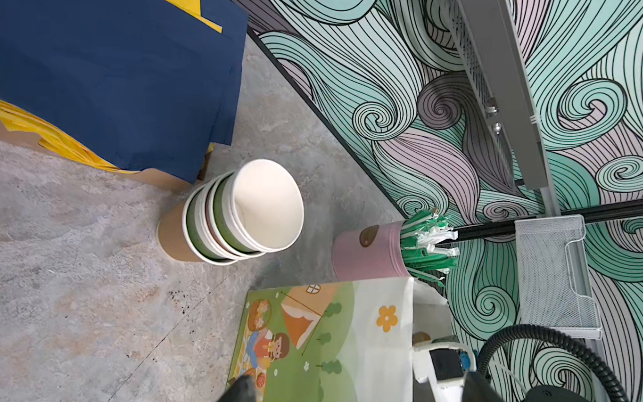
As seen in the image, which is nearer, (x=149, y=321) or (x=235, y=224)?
(x=235, y=224)

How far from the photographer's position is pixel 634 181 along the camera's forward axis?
2.144 feet

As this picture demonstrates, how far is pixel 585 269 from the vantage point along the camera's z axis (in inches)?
26.01

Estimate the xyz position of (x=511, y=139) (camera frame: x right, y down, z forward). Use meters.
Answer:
(0.306, -0.092, 0.476)

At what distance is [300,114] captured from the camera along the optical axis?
657 millimetres

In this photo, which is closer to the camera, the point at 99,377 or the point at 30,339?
the point at 30,339

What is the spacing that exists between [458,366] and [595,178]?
69.1 centimetres

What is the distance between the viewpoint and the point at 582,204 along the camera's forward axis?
75.6 centimetres

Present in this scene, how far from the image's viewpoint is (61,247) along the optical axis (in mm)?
344

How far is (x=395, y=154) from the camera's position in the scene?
0.801m

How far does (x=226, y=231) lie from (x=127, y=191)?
0.165 metres

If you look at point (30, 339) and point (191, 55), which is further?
point (191, 55)

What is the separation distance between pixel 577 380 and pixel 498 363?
16.6 cm

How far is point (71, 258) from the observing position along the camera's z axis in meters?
0.348

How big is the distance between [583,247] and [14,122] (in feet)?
3.197

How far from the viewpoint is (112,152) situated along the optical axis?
0.356 meters

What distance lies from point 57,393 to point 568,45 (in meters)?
0.792

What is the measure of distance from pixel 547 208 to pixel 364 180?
476 millimetres

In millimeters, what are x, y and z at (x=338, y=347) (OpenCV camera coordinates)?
(21, 148, 341)

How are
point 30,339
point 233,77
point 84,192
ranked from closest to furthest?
point 30,339 → point 84,192 → point 233,77

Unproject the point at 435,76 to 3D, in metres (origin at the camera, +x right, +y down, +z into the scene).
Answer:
(0.229, -0.230, 0.607)

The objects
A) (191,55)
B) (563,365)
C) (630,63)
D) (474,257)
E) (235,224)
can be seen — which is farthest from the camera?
(474,257)

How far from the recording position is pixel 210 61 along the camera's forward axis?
42.8cm
